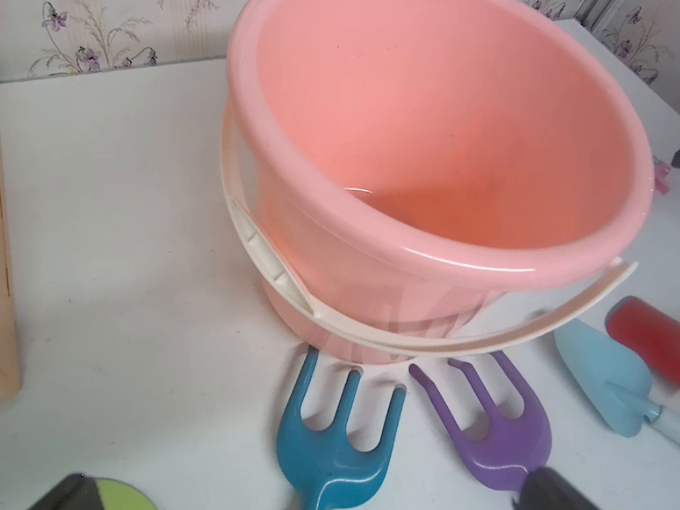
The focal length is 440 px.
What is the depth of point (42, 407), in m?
0.274
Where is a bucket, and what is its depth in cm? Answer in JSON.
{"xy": [444, 137], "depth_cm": 33.6}
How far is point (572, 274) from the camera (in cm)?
17.2
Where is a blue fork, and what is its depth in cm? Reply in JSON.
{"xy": [335, 477], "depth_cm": 26.2}
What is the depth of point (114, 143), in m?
0.395
